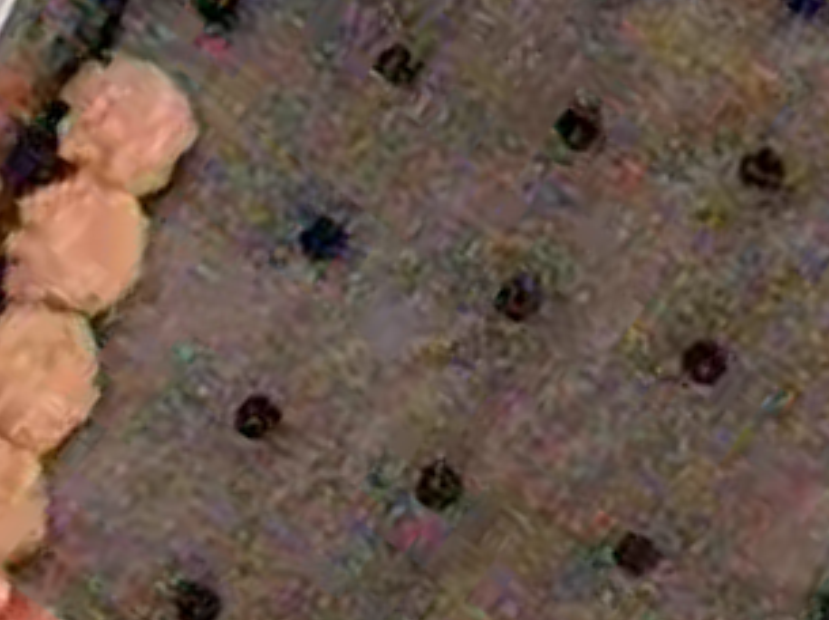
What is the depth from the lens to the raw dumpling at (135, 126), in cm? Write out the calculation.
Edges: (63, 89), (192, 147)
Actual span across the line of sight: about 4.6 cm
Span in the image = sqrt((192 - 63)^2 + (147 - 89)^2) = 141 px
Focal length: about 1950 px
Distance = focal length * actual span / span in the image = 1950 * 4.6 / 141 = 63.6 cm
